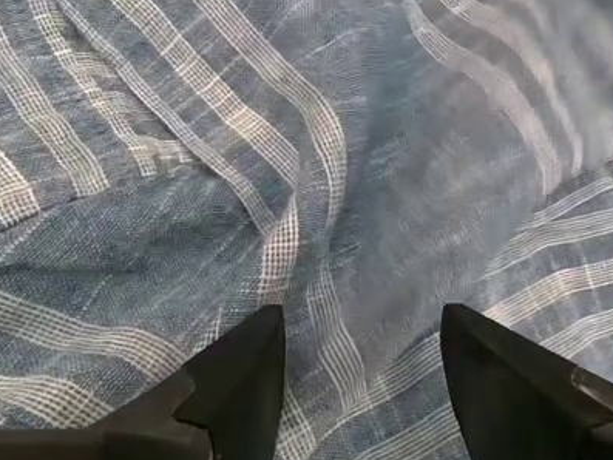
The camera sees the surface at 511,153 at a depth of one hundred fifty-one millimetres.
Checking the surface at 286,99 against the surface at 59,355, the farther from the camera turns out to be the surface at 286,99.
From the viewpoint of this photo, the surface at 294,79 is one hundred thirty-three millimetres away.
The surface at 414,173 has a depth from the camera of one hundred forty millimetres.
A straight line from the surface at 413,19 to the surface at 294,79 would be forty-four millimetres long.
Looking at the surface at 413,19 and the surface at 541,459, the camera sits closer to the surface at 541,459.
